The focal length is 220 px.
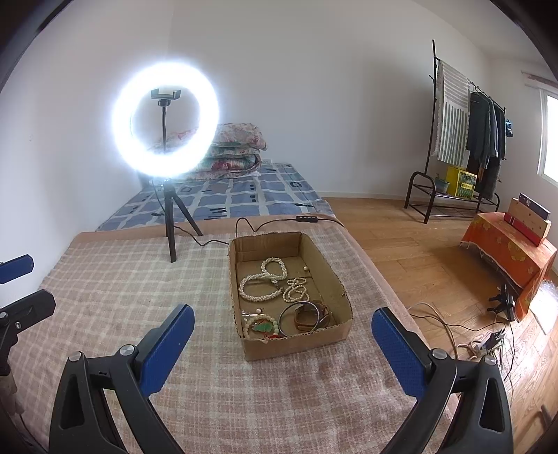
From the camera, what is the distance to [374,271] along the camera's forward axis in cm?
48.5

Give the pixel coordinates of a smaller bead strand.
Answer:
[296,288]

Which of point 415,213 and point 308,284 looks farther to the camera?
point 415,213

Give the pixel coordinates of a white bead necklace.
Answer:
[260, 285]

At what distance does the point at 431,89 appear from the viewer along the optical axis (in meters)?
1.345

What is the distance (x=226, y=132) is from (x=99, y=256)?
902 millimetres

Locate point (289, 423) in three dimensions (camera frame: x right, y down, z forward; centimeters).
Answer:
(1.1, 22.7, 20.0)

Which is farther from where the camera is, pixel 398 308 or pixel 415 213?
pixel 415 213

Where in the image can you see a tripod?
[166,121]

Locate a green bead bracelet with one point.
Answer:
(262, 325)

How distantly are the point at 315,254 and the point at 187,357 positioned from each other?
1.007 feet

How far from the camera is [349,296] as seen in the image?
397mm

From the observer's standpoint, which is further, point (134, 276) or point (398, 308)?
point (134, 276)

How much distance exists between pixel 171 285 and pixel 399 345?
0.444 metres

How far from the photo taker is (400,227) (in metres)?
1.419

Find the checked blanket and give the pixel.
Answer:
(122, 279)

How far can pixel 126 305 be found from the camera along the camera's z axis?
0.346 m

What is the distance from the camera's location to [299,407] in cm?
22.0

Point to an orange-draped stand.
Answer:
(509, 251)

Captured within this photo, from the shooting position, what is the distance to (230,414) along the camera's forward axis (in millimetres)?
205

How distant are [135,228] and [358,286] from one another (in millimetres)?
710

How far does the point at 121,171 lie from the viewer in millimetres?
862

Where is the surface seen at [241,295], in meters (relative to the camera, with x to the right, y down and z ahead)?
(-0.074, 0.099, 0.388)
